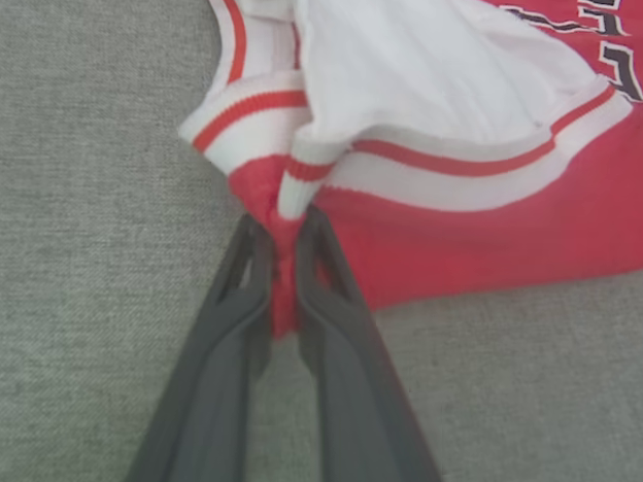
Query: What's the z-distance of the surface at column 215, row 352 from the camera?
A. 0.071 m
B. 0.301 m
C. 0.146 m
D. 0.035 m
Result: A
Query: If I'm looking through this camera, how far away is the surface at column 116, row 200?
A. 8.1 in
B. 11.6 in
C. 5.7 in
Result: C
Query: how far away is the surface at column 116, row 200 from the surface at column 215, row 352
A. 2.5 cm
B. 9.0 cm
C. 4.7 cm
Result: B
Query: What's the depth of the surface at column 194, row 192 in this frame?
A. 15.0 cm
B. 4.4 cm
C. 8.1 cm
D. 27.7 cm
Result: A
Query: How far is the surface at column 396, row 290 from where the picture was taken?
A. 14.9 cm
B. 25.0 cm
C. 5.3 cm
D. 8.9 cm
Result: A
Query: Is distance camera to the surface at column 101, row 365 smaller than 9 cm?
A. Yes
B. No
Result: B
